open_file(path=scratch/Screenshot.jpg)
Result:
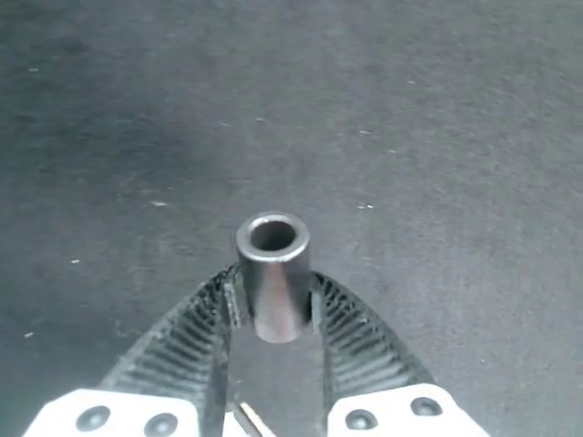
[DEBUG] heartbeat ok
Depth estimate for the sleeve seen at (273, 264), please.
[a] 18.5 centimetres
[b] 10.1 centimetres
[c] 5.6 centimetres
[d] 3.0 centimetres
b

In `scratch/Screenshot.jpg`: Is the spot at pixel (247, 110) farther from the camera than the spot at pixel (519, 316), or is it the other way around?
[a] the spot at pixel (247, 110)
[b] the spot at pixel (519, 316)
b

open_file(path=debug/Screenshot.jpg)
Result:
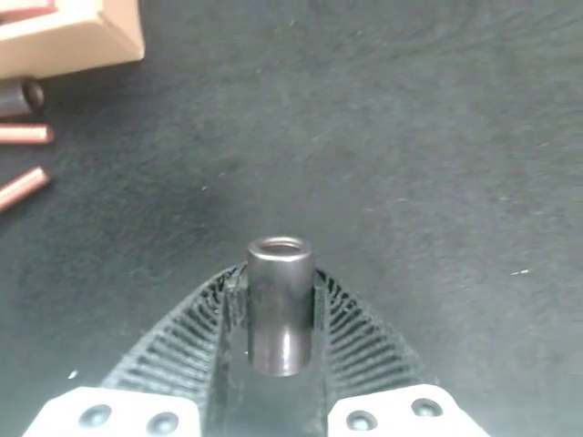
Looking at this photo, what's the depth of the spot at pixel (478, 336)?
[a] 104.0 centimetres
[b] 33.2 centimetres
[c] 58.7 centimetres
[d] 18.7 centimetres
d

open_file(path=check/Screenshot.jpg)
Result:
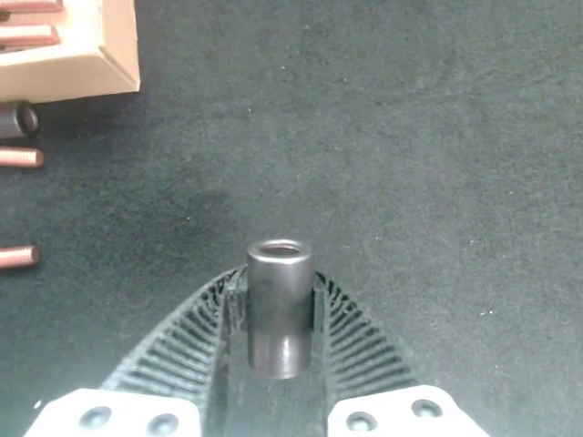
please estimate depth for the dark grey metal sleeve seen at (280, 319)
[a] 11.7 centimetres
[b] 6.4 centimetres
a

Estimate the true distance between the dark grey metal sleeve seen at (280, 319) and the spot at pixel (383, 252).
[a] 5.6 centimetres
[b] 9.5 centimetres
b

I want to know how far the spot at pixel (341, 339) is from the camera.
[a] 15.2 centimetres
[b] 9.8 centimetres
b

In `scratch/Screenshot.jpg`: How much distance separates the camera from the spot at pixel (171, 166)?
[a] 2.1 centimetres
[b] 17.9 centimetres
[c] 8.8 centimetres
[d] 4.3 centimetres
b

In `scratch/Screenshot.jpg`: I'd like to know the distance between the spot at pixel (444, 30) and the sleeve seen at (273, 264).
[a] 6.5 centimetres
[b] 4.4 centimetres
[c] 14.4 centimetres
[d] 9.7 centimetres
c

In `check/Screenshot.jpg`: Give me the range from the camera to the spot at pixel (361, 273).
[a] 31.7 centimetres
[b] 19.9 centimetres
b

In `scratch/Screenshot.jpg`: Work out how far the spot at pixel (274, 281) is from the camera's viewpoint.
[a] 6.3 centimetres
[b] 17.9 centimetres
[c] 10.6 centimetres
c

